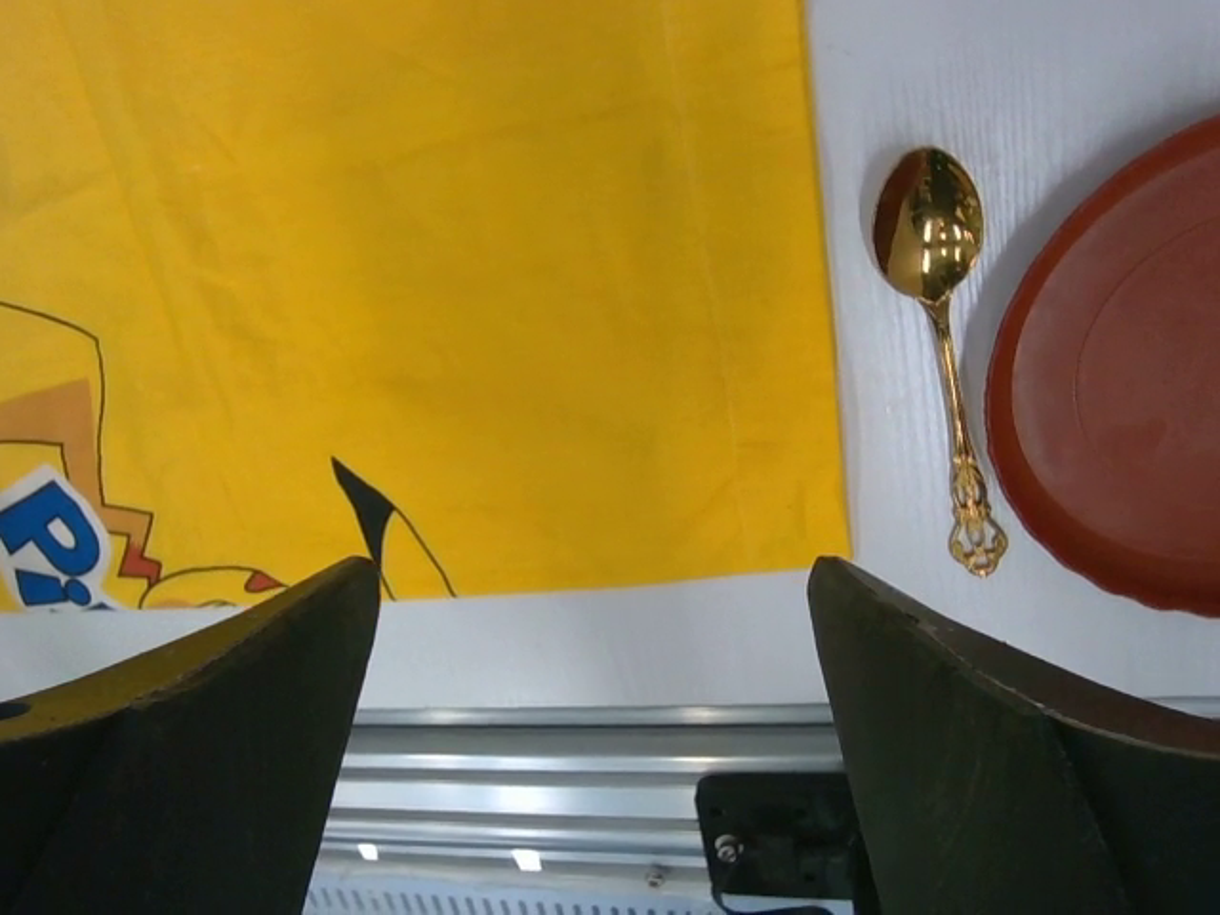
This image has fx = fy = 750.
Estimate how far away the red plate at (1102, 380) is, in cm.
26.6
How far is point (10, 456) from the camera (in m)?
0.383
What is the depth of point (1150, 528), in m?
0.270
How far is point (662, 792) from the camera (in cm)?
37.6
